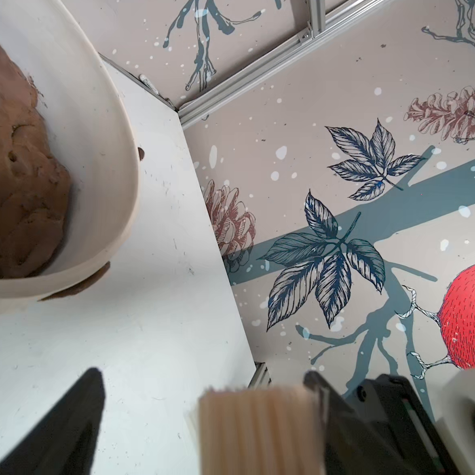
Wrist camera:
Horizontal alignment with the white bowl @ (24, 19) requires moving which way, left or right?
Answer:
Left.
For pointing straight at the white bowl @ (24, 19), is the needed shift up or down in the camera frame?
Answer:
Up.
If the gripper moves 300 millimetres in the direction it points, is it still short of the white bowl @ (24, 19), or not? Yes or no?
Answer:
No.
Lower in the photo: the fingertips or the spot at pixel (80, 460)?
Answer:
The spot at pixel (80, 460).
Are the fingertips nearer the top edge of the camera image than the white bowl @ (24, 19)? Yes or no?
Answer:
No.
